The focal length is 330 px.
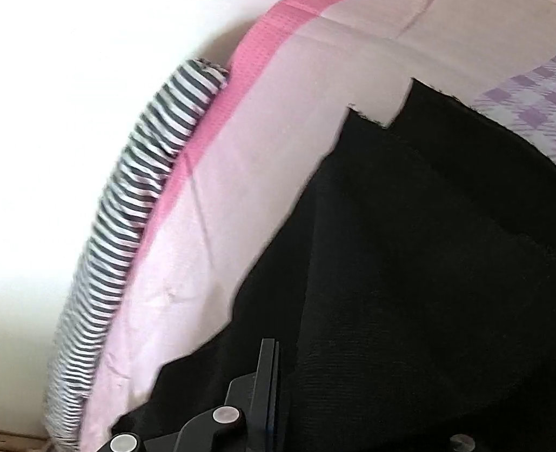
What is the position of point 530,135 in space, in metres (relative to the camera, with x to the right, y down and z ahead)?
(0.116, -0.046, 0.120)

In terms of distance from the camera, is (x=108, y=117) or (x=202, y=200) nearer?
(x=202, y=200)

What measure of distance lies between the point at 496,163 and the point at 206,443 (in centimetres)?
15.3

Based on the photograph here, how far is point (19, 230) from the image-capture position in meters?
0.540

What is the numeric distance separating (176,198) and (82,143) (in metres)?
0.259

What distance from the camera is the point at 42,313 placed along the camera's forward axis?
2.192ft

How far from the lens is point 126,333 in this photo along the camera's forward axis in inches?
17.99

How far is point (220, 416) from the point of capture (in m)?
0.073

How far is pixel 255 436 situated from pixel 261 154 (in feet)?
0.812

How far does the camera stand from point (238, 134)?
33.9 centimetres

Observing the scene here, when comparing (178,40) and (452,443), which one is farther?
(178,40)

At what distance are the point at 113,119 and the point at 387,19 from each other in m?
0.461

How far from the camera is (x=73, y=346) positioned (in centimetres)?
53.0

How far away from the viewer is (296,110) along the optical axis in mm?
270

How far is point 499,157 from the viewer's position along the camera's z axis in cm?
12.6

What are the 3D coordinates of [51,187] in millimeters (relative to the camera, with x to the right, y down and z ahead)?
(-429, -87, 528)

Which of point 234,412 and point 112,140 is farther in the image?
point 112,140

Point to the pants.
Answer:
(454,287)
